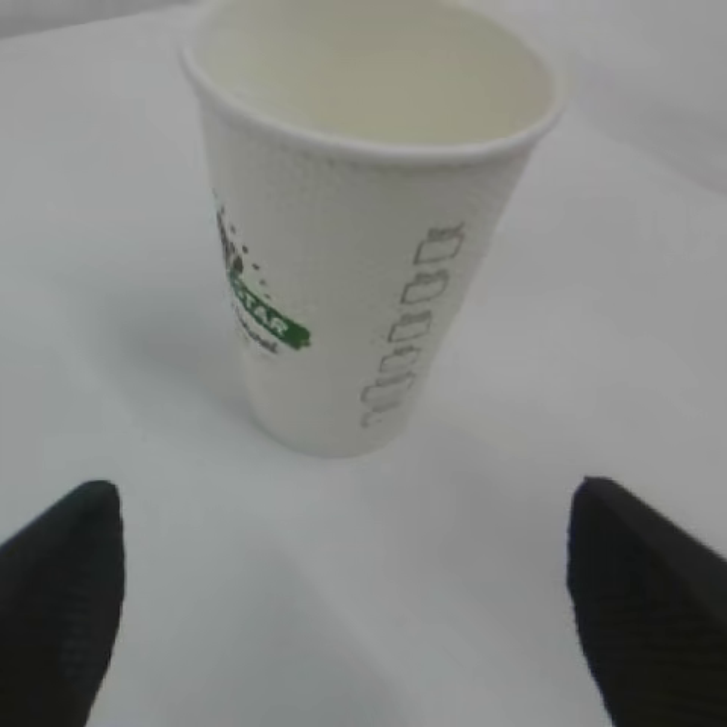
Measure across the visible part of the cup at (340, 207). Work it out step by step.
True size ≈ 7.3 cm
Opposite edges: (203, 139), (472, 273)
Size in the image = √((472 − 203)² + (273 − 139)²) = 301 px
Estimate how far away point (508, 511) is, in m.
0.229
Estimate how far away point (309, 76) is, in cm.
21.2
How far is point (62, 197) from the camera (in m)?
0.316
